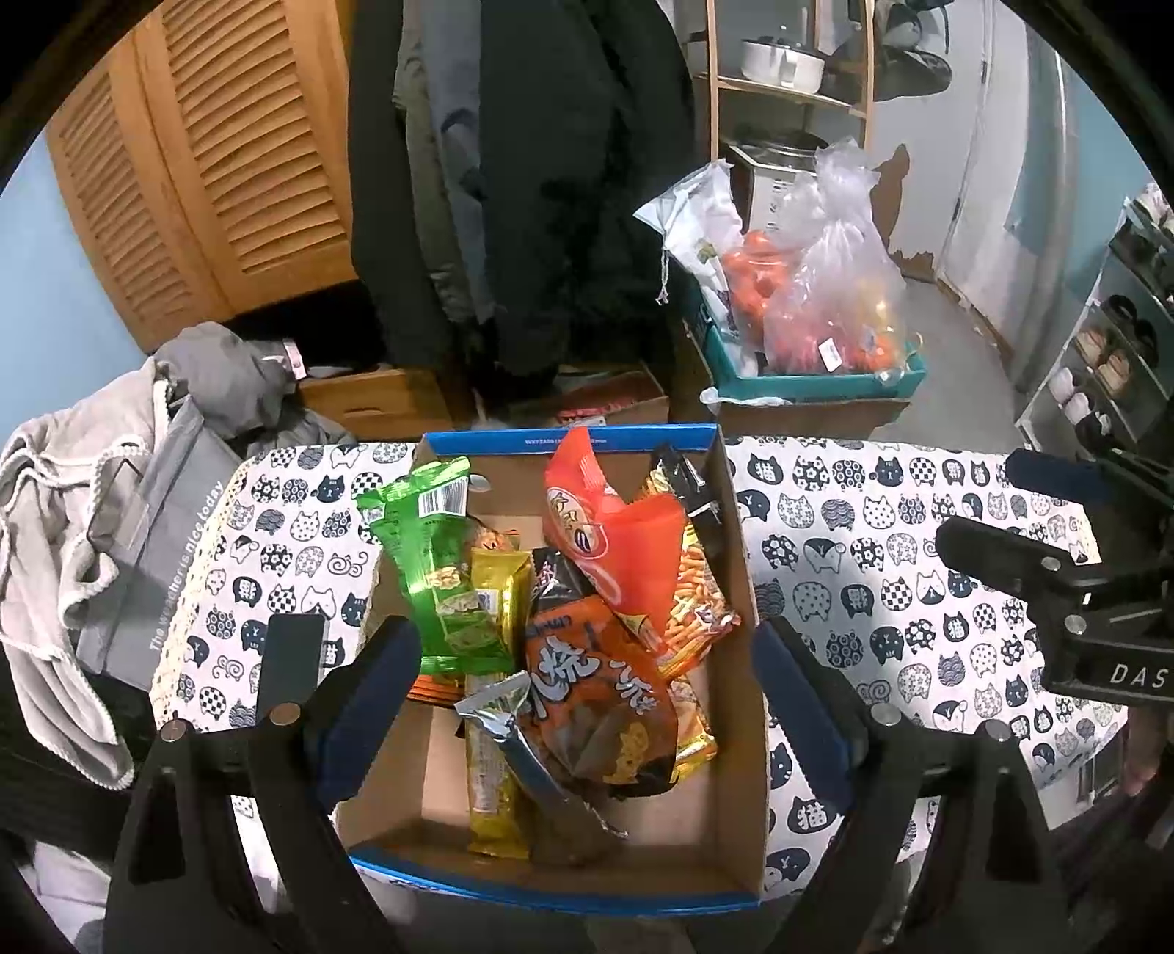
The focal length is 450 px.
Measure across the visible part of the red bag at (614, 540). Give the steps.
Physical span ≈ 6.9 cm
Edge pixels: (582, 570), (667, 492)
Span in pixels = √((667 - 582)² + (570 - 492)²) = 115 px
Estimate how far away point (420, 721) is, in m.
0.288
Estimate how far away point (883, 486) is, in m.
0.399
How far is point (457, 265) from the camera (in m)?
0.512
